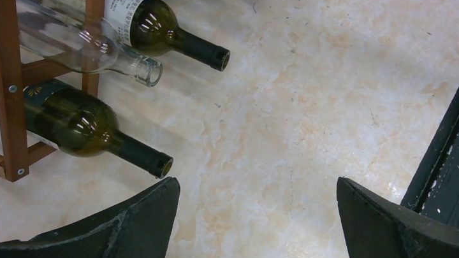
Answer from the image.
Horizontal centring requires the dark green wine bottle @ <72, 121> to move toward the right.
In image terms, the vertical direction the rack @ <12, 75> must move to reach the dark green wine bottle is down.
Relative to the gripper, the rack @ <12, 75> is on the left.
